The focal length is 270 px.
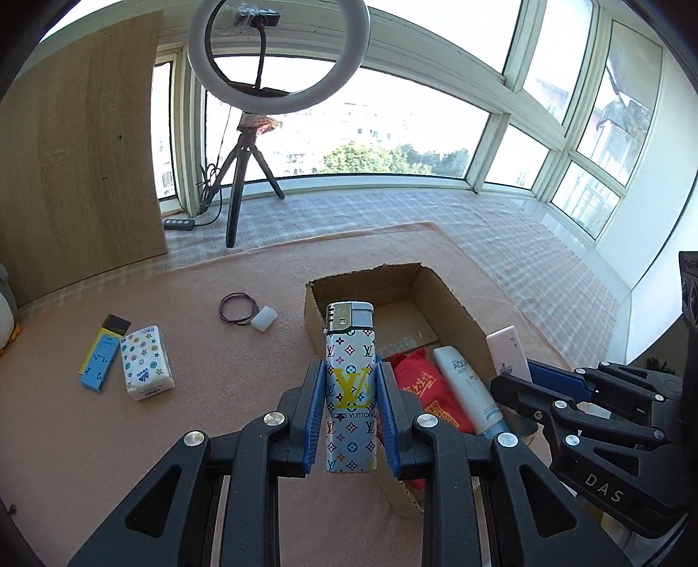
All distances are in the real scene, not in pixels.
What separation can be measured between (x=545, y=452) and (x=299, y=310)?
42.9 centimetres

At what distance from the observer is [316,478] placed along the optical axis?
0.224 m

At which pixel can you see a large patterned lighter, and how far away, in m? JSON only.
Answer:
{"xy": [351, 371], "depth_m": 0.113}

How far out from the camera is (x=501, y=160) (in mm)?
975

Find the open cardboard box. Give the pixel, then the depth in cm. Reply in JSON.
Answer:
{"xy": [371, 279], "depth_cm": 36.0}

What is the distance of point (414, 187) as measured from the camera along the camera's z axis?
792 mm

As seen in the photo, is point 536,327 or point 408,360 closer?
point 408,360

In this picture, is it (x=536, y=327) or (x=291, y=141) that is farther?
(x=291, y=141)

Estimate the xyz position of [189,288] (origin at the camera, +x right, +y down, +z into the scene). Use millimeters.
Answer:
(-243, -12, 356)

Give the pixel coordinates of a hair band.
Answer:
(236, 305)

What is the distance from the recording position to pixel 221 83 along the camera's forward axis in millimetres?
287

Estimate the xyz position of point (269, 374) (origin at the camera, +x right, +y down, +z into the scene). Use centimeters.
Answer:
(-9.4, 9.1, 29.6)

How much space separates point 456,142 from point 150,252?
958 mm

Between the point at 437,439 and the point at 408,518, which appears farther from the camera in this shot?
the point at 408,518

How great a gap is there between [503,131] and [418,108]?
392 mm

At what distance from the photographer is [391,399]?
0.293ft

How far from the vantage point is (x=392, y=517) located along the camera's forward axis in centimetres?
20.4

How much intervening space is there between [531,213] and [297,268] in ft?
3.729

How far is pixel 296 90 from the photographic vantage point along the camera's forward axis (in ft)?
1.078

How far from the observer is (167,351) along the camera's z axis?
0.279m

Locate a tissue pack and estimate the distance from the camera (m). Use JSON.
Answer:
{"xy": [146, 369], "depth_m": 0.228}
